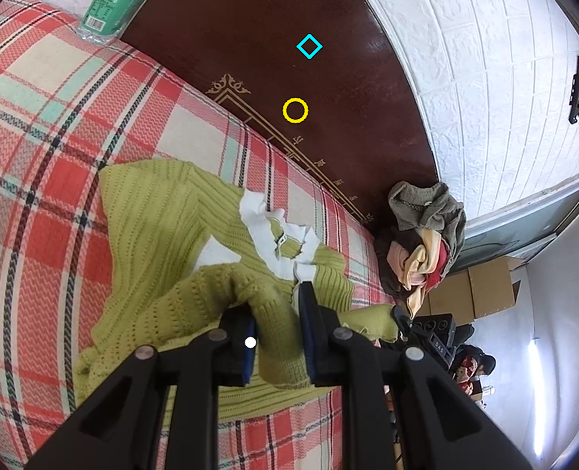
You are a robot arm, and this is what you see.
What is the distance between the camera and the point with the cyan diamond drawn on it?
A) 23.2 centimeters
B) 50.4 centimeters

A) 23.2 centimeters

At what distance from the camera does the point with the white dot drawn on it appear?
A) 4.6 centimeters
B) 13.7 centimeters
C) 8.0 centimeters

C) 8.0 centimeters

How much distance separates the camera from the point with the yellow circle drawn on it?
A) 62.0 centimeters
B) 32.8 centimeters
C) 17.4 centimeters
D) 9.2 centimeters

B) 32.8 centimeters

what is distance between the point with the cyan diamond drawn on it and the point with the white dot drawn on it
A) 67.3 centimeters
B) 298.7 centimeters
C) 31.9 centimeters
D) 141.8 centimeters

C) 31.9 centimeters

